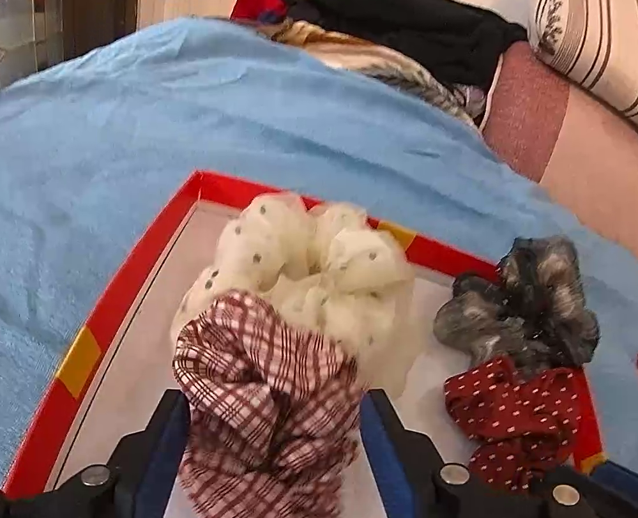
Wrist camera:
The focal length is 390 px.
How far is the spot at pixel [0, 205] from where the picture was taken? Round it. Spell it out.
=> twenty centimetres
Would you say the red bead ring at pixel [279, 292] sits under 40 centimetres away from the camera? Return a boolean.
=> no red bead ring in this image
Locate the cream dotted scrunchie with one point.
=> [312, 278]
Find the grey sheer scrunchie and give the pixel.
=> [523, 304]
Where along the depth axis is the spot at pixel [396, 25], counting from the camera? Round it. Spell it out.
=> fifty-six centimetres
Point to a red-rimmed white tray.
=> [101, 330]
